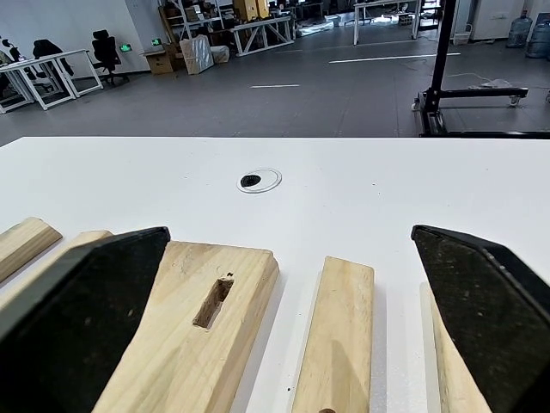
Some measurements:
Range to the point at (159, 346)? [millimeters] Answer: 153
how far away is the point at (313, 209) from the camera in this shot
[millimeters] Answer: 275
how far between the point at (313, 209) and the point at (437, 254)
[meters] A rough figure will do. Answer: 0.20
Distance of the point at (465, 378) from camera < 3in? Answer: No.
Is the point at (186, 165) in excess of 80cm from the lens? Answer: No.
